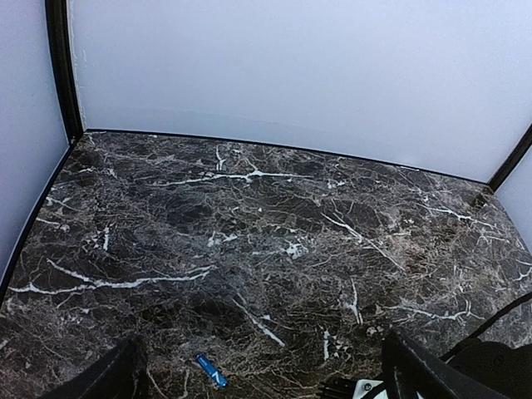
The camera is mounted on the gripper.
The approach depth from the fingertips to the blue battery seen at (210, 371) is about 10.4 centimeters.
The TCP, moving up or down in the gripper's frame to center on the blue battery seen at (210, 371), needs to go 18.5 centimeters down.
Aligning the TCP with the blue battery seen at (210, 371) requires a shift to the left.
